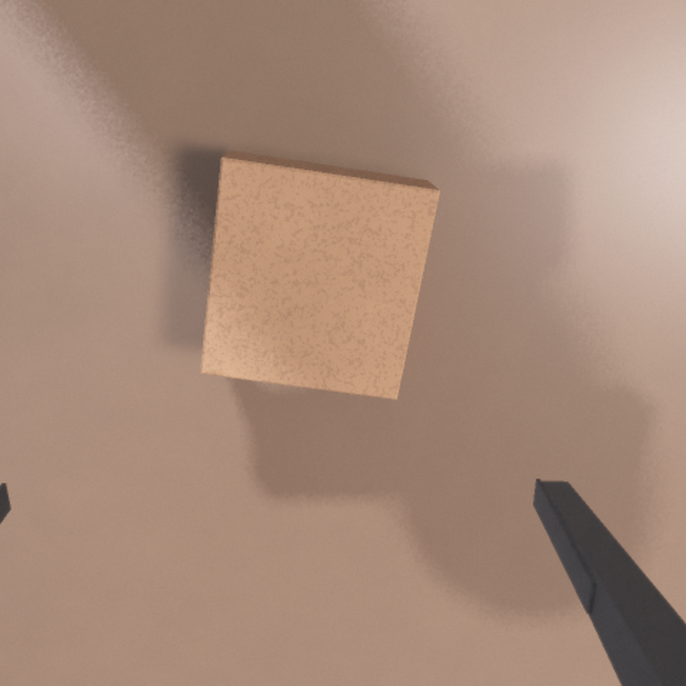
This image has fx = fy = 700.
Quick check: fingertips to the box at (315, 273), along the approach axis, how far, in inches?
4.8 in.
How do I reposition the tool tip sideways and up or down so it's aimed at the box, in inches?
0.3 in right and 0.3 in up.
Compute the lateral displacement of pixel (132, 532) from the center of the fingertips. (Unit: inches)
2.9 in left.
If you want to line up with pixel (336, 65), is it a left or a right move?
Right.
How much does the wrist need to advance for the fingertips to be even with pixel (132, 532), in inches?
5.8 in.
